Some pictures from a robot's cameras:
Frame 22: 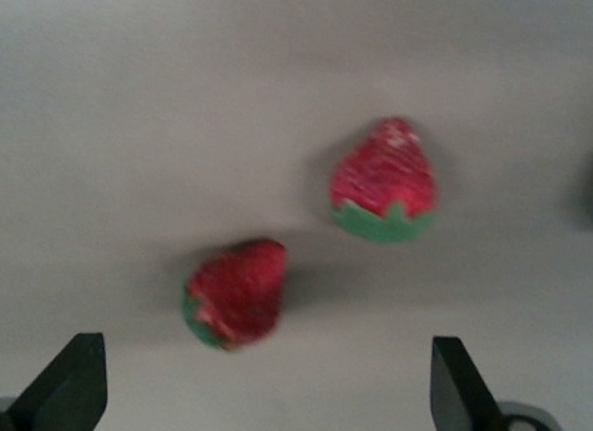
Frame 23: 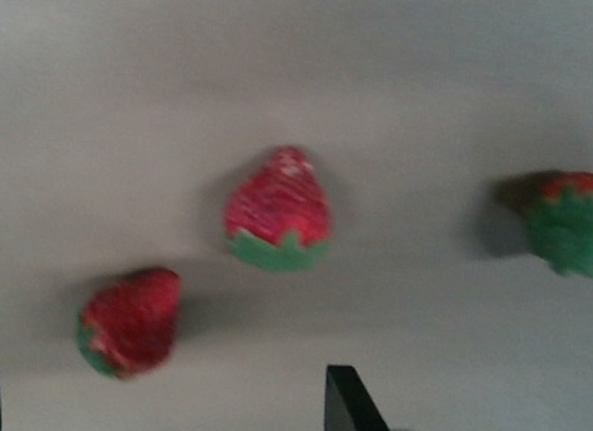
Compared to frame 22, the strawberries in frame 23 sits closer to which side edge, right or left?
left
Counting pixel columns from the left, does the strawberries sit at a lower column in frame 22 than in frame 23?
no
